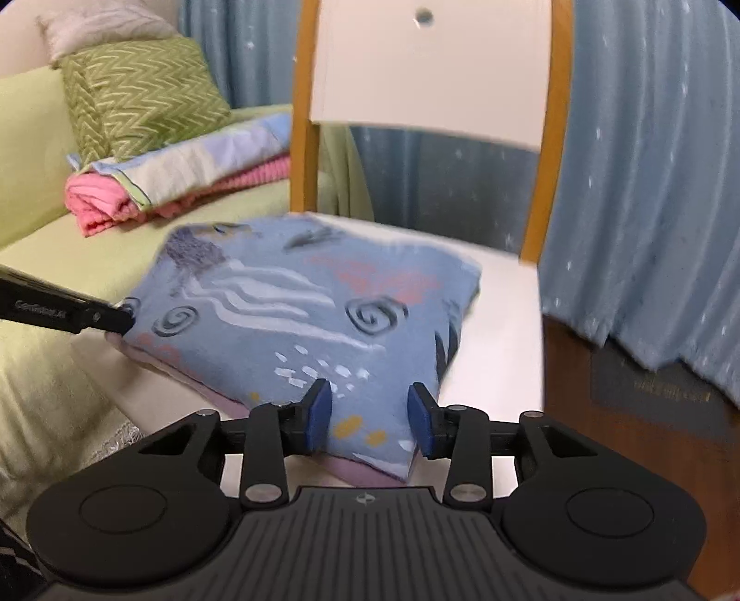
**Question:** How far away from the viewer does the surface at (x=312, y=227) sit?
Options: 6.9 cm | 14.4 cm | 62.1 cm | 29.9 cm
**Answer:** 29.9 cm

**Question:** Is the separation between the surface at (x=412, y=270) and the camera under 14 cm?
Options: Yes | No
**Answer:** No

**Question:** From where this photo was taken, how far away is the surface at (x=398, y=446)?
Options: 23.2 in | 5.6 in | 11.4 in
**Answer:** 5.6 in

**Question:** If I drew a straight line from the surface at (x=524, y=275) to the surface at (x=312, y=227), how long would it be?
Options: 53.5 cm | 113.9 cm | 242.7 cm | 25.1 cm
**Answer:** 25.1 cm

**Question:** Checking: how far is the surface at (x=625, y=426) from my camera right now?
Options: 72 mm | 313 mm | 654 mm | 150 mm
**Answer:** 654 mm

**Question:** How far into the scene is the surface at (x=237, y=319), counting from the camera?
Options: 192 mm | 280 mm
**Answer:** 192 mm

